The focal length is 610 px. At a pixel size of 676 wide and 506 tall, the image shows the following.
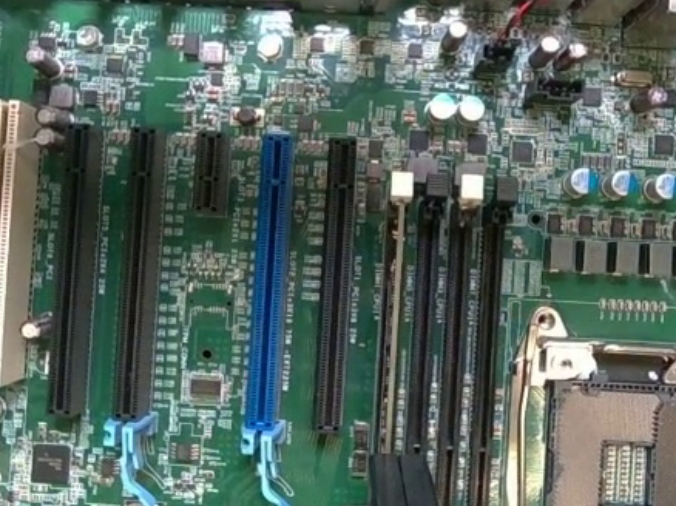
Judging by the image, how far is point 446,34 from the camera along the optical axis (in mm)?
188

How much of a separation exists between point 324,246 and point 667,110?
4.75 inches

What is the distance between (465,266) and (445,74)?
6.2 centimetres

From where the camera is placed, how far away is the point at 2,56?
19.7 centimetres

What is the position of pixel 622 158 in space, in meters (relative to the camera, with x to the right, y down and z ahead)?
(0.093, -0.031, 0.194)

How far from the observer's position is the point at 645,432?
19.1 centimetres

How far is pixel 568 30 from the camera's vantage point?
194 mm

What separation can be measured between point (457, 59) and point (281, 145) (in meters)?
0.064

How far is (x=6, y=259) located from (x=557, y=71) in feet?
0.594

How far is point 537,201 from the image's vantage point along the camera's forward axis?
19.4cm

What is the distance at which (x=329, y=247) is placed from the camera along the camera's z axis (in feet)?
0.631

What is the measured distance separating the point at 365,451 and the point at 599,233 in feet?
0.337

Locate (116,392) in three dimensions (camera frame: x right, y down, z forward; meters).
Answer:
(-0.069, 0.044, 0.192)

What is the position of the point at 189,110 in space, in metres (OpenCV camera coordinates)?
(-0.048, -0.046, 0.197)

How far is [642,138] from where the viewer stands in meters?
0.194

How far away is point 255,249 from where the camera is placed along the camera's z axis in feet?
0.624

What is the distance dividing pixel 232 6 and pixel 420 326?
0.120 metres

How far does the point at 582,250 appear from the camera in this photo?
0.623ft
